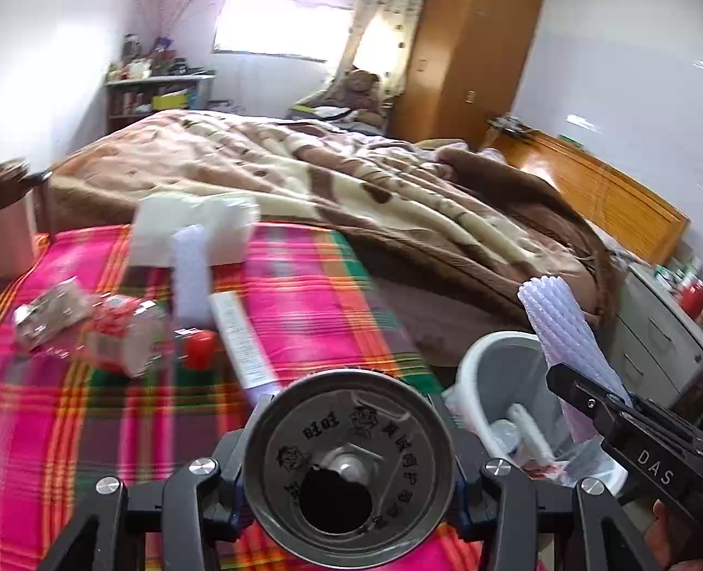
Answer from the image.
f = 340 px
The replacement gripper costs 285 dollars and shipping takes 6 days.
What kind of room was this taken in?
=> A bedroom
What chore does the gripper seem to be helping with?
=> Throwing away trash
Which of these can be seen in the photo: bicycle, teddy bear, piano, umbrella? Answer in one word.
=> Bear
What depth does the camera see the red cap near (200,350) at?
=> About 21.8 centimetres from the camera.
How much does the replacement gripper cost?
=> 285 dollars
